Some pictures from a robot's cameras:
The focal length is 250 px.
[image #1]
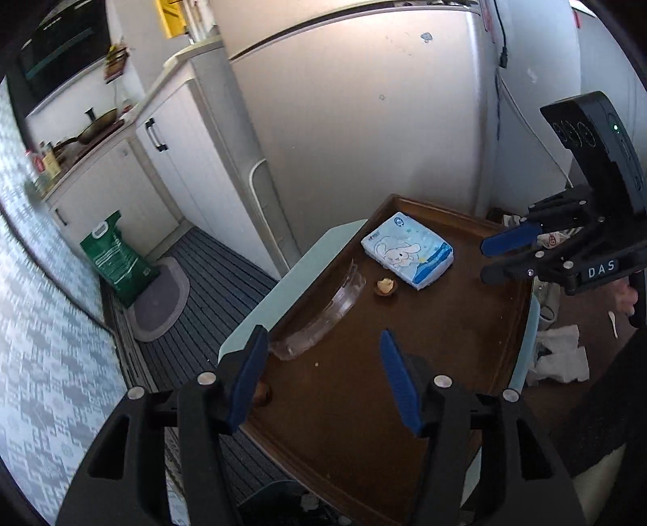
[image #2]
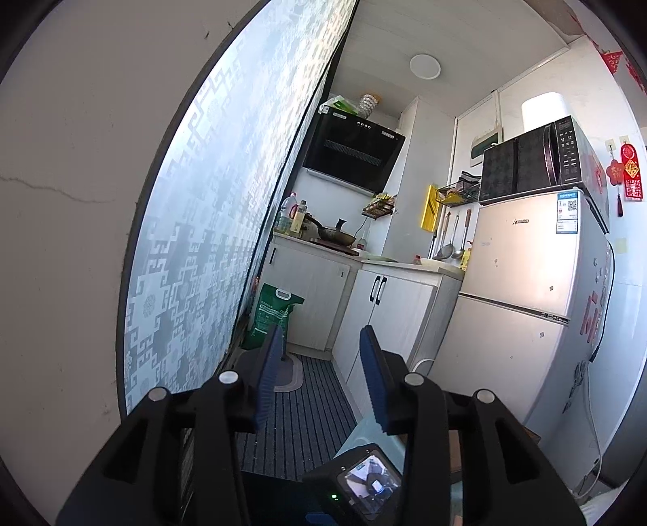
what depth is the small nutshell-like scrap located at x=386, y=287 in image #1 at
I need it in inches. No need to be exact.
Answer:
8 in
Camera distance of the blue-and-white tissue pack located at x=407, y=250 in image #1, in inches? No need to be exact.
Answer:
8 in
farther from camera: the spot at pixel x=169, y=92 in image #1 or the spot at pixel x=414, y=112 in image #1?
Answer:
The spot at pixel x=169, y=92 in image #1
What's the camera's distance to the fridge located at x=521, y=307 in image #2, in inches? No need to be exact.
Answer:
17 in
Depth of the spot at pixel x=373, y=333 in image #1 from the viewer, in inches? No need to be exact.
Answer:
7 in
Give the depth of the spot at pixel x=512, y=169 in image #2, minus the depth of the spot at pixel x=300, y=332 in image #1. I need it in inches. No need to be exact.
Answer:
15 in
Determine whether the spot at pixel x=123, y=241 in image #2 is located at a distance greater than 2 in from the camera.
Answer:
Yes
